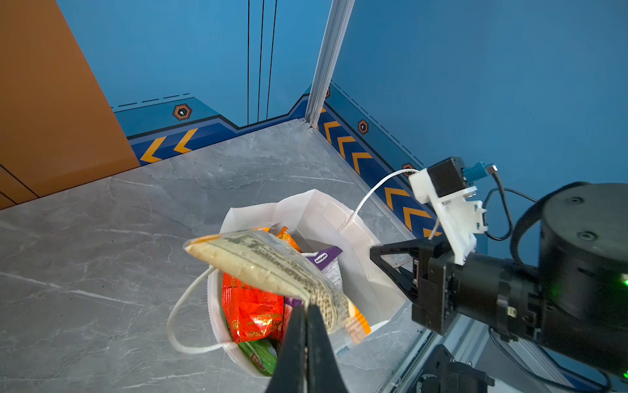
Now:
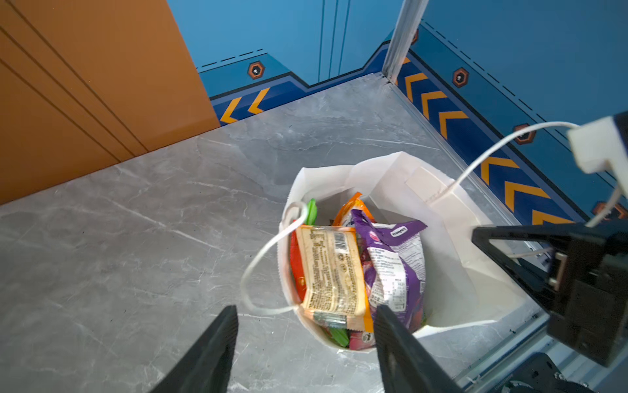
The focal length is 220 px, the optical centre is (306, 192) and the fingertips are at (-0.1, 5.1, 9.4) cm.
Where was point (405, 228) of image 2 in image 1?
[325, 254]
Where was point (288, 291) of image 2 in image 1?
[218, 331]
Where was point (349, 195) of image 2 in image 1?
[278, 229]
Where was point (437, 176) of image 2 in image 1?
[342, 208]
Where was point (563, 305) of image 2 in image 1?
[418, 297]
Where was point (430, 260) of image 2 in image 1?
[346, 279]
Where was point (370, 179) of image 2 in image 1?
[294, 213]
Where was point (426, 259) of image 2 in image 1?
[343, 279]
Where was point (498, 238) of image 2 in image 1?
[385, 254]
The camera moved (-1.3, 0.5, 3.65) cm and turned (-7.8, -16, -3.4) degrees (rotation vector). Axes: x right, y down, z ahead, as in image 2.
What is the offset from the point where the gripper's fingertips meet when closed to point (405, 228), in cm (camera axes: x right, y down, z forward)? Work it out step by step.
Same point in image 1: (325, 254)
Lens distortion: small
With the camera's turn undone = (325, 254) rotated by (7.8, 16, 3.4) degrees = (386, 228)
Parallax in x = 386 - 405 = -19 px
Pixels from centre = 386 - 306 = 80 px
Depth = (focal length * move right - pixels from centre * move ahead) / parallax = (220 * (-1.3) - 80 * 3.65) / (-19) = (-286 - 292) / (-19) = -578 / (-19) = 30.4 cm
Right of the camera ~ 13.7 cm
Down from the camera ~ 4.6 cm
From the fingertips = (right, down, depth) - fingertips = (13.7, 4.6, 30.4) - (-0.1, 5.1, 9.4) = (13.8, -0.5, 21.0) cm
Between the fingers? no
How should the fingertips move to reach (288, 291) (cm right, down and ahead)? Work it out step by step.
Same point in image 1: (218, 331)
Lens distortion: small
With the camera's turn undone = (218, 331) rotated by (7.8, 16, 3.4) degrees = (281, 282)
Parallax in y = 282 - 291 = -9 px, too small to triangulate
Depth ~ 21.0 cm
Right of the camera ~ -1.7 cm
Down from the camera ~ 8.8 cm
From the fingertips = (right, down, depth) - fingertips = (-1.7, 8.8, 21.0) - (-0.1, 5.1, 9.4) = (-1.6, 3.7, 11.6) cm
Between the fingers? no
